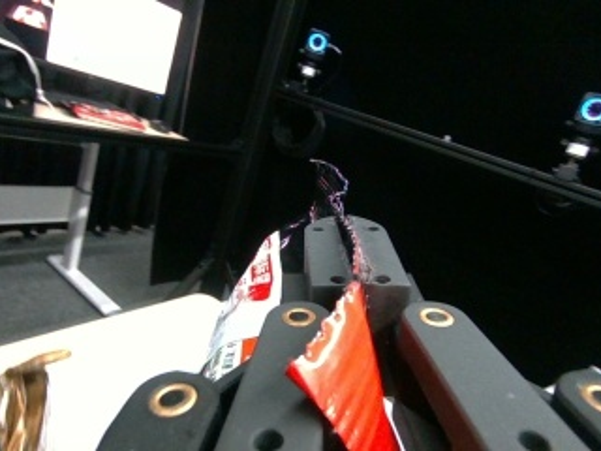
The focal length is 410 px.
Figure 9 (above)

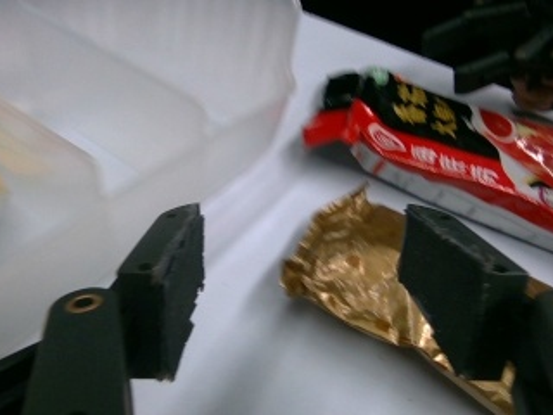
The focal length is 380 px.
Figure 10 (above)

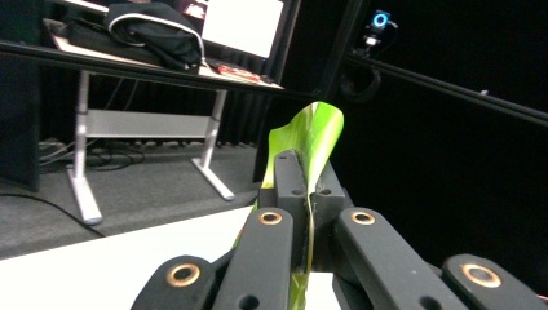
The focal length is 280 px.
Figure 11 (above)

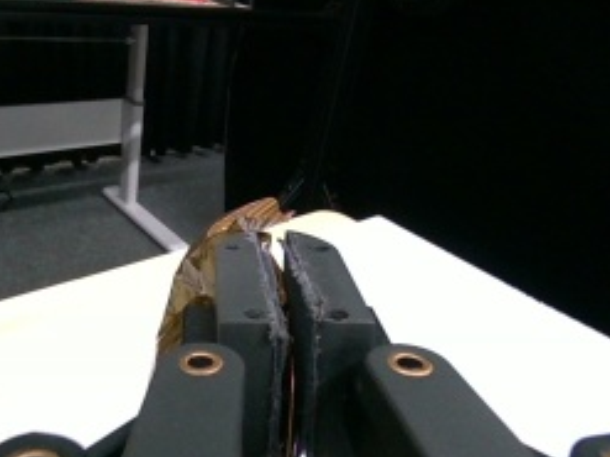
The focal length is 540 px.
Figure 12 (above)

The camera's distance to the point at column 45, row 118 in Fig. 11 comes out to 1.6 meters.
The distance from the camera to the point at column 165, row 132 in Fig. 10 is 0.2 meters.
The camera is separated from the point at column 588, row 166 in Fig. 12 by 1.2 meters.
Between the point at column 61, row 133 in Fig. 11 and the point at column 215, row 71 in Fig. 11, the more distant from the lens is the point at column 61, row 133 in Fig. 11.
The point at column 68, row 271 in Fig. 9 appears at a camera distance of 1.7 meters.
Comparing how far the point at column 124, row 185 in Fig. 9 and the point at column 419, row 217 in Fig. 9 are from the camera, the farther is the point at column 124, row 185 in Fig. 9.
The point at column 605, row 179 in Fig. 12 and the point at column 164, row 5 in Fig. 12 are 1.0 meters apart.
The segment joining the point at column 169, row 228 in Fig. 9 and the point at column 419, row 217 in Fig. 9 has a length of 0.9 meters.
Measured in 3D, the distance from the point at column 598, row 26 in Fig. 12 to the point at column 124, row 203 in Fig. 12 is 1.4 meters.
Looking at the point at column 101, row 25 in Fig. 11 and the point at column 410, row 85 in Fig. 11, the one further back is the point at column 410, row 85 in Fig. 11.
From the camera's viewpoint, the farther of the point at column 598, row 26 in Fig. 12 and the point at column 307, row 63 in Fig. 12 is the point at column 307, row 63 in Fig. 12.
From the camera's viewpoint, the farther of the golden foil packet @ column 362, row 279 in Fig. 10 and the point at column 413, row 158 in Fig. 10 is the point at column 413, row 158 in Fig. 10.
